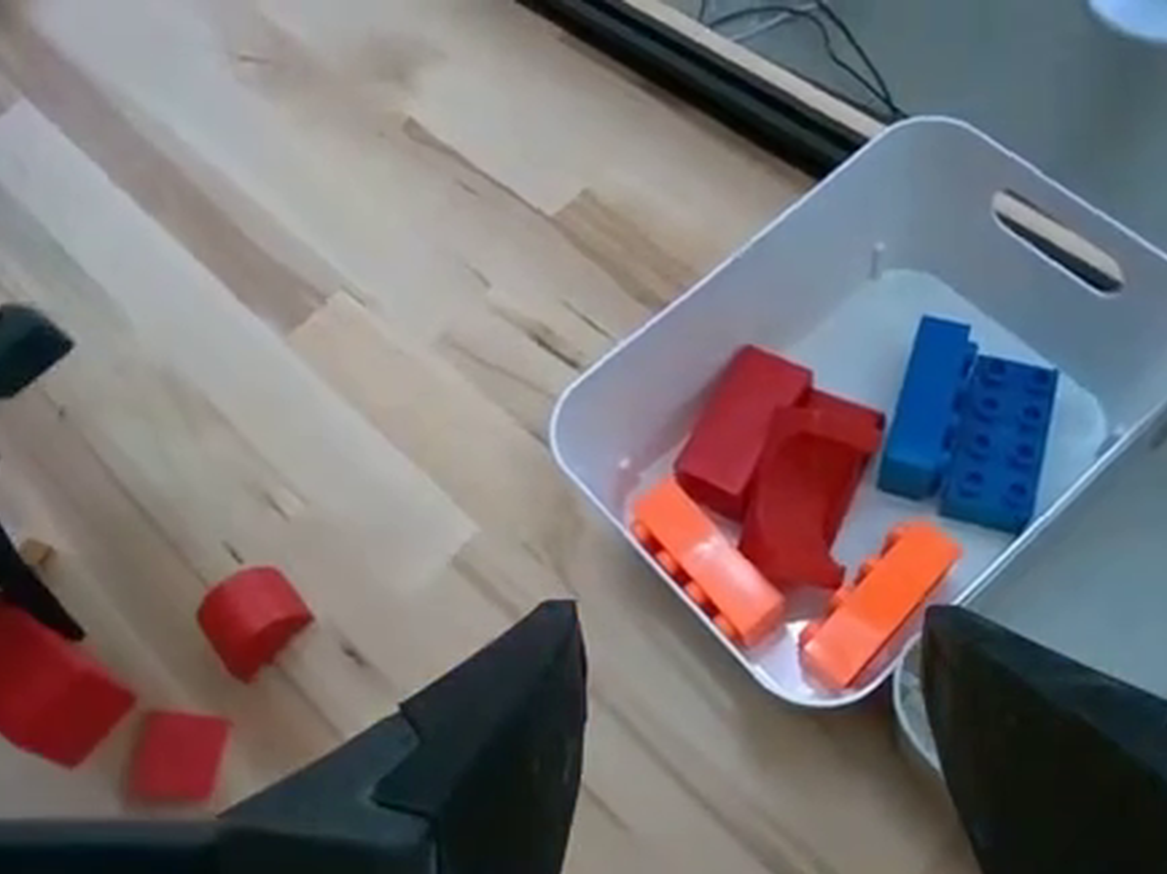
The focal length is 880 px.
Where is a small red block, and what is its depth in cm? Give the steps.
Position in the image: (251, 617)
Edges: (216, 647), (288, 583)
Apparent size = √((288 - 216)² + (647 - 583)²) = 96 px
Real size ≈ 3.6 cm
Depth = focal length × real size / apparent size = 880 × 3.6 / 96 = 33.0 cm
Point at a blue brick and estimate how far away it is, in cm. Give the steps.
Position in the image: (926, 404)
Edges: (903, 496), (949, 322)
Apparent size = √((949 - 903)² + (496 - 322)²) = 180 px
Real size ≈ 6.9 cm
Depth = focal length × real size / apparent size = 880 × 6.9 / 180 = 33.7 cm
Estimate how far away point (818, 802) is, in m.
0.311
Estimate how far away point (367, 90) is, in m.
0.475
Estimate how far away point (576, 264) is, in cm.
41.4
